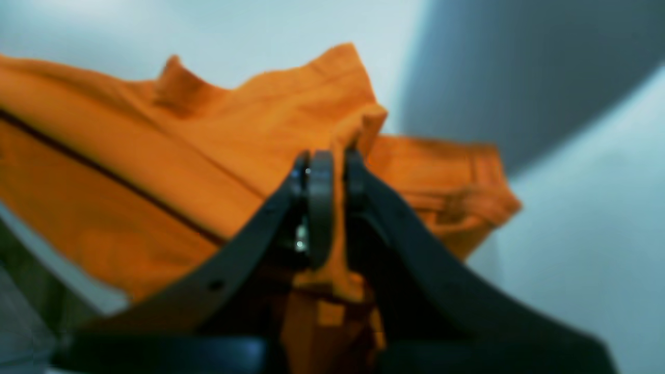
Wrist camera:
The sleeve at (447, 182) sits 5.3 in from the camera.
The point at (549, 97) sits 5.3 in from the camera.
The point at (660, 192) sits 4.7 in from the camera.
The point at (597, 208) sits 5.0 in from the camera.
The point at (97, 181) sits 7.3 in from the camera.
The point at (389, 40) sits 6.3 in from the camera.
